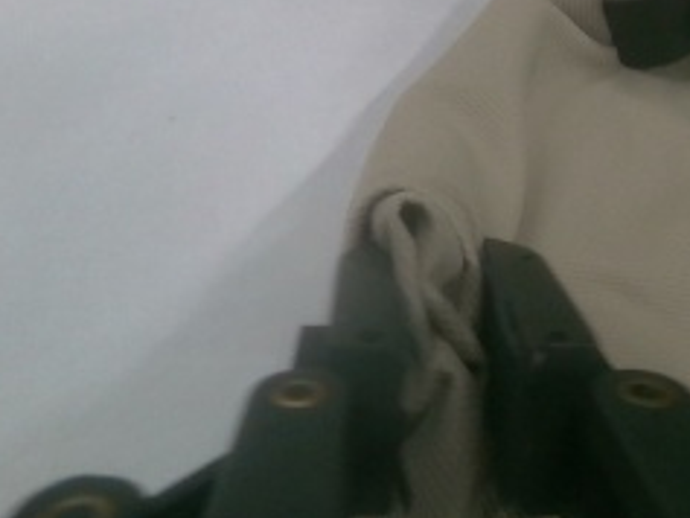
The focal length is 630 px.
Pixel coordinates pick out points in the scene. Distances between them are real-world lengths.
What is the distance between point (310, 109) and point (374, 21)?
3.7 centimetres

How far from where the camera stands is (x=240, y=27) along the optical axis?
158 millimetres

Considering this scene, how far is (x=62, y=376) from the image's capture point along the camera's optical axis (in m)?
0.112

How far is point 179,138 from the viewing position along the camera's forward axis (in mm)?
139

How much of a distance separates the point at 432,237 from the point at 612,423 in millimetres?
42

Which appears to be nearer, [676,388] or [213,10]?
[676,388]

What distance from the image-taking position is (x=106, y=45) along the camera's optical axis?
5.85 inches

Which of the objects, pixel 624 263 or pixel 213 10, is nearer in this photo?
pixel 624 263

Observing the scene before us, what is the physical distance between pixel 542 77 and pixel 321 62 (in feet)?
0.177

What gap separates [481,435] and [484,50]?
0.080 metres

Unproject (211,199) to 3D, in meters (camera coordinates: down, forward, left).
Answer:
(-0.012, 0.133, 0.028)

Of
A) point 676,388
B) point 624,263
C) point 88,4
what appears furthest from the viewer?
point 88,4

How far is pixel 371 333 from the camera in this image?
0.254 ft

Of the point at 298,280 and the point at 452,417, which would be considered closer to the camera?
the point at 452,417

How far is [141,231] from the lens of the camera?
127mm

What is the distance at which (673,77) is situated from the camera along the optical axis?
0.156m

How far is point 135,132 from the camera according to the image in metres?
0.138

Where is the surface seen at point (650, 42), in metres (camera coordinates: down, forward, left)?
(-0.049, 0.138, -0.069)

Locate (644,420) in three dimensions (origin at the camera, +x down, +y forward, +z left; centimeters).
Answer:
(1.6, 6.1, -3.0)

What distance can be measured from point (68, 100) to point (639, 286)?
124 millimetres

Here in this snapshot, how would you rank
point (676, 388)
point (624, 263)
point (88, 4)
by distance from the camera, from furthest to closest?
point (88, 4)
point (624, 263)
point (676, 388)

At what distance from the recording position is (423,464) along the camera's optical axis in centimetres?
8.4

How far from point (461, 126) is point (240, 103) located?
57 mm
